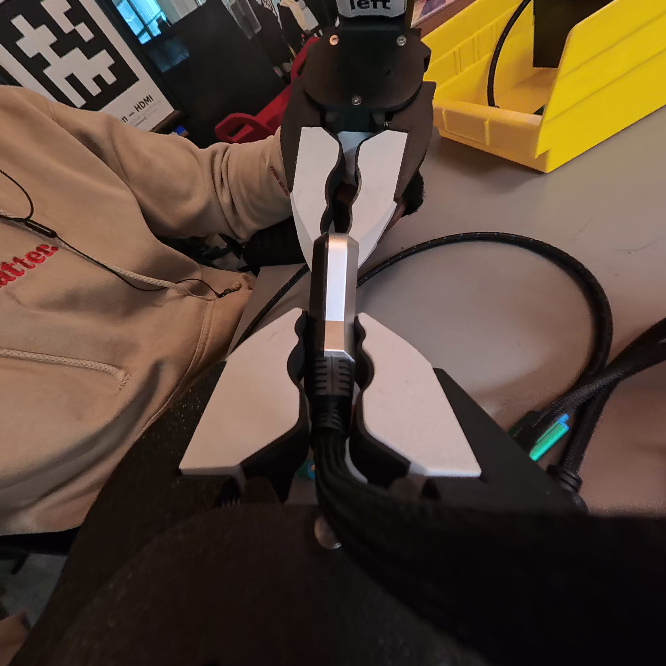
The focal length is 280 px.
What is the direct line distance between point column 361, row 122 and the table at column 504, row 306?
approximately 15.9 cm
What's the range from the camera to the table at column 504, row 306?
approximately 20.3 cm
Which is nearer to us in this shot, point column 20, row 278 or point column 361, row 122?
point column 361, row 122
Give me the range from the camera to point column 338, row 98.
approximately 16.9 cm
